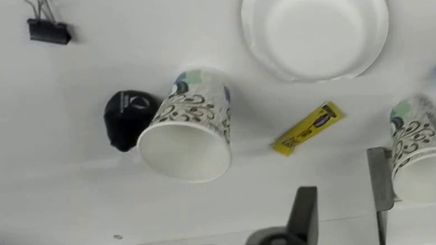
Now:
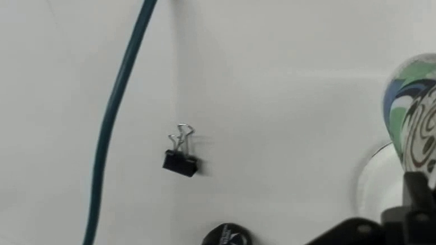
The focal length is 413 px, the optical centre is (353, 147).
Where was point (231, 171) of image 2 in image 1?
[109, 29]
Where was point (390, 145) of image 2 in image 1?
out of view
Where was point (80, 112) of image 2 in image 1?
out of view
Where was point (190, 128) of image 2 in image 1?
out of view
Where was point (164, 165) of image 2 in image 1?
[32, 37]
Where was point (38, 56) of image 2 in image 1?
out of view
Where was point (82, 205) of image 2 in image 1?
out of view
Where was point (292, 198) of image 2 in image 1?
[181, 47]
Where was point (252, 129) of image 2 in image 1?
out of view
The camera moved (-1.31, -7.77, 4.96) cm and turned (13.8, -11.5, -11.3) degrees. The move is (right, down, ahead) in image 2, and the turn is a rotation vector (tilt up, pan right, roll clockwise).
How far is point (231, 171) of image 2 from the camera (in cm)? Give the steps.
In image 1: (109, 29)
Lens distortion: small
With the camera's turn undone = (109, 29) rotated by (-13.8, 11.5, 11.3) degrees = (233, 105)
Shift in y = 105 − 171 = -66 px
Pixels from centre = 105 − 147 = -42 px
Depth = (focal length × move down − pixels from centre × move ahead) ÷ shift = (413 × (-7.77) − (-42) × 4.96) ÷ (-66) = (-3209.01 − (-208.32)) ÷ (-66) = -3000.69 ÷ (-66) = 45.5 cm
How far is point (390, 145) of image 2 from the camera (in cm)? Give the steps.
In image 1: out of view, so can't triangulate
Depth ≈ 39.0 cm
